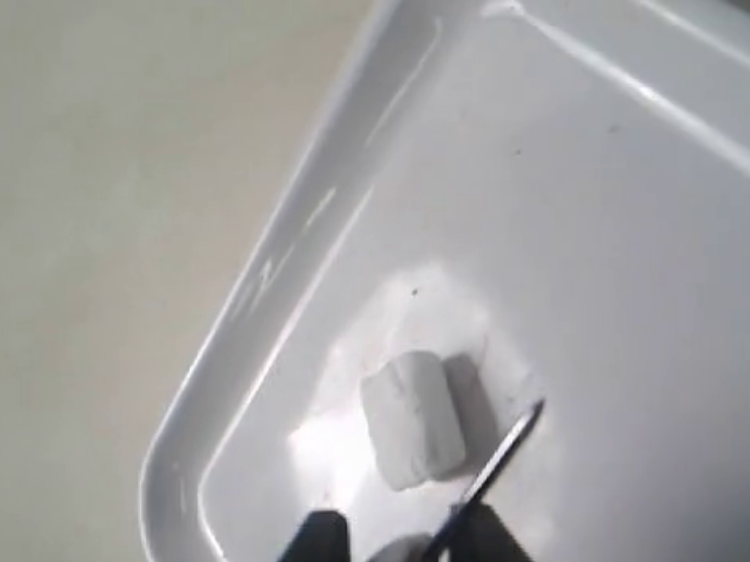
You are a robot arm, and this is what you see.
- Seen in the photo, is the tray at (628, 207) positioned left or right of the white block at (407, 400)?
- Right.
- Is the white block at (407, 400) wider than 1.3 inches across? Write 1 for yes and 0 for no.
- 0
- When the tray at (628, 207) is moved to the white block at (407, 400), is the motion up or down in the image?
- Down.
